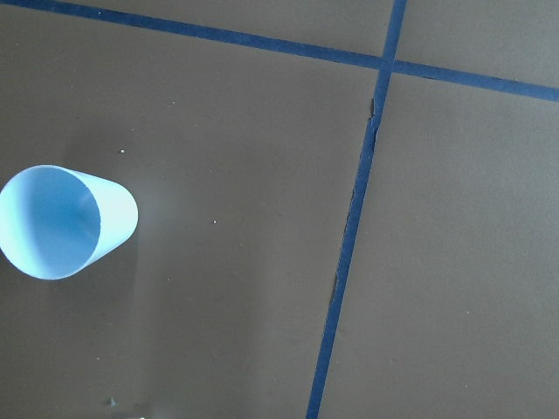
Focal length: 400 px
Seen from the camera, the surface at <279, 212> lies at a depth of 34.4 cm.
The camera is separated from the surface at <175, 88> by 34.2 cm.
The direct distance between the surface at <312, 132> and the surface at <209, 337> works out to 19.9 cm.
